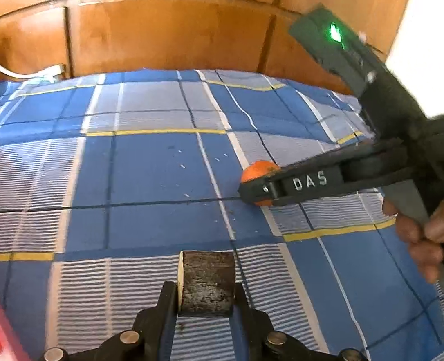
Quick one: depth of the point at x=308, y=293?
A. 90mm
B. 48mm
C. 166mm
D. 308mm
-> C.
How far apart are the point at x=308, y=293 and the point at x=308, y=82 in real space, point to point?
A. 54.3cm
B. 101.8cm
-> A.
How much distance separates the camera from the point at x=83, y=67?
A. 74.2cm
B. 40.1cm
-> B.
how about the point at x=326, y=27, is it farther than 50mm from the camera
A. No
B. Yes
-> B.
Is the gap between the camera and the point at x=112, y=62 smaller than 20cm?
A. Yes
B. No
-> B.
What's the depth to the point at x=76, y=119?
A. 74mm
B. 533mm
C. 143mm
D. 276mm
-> D.
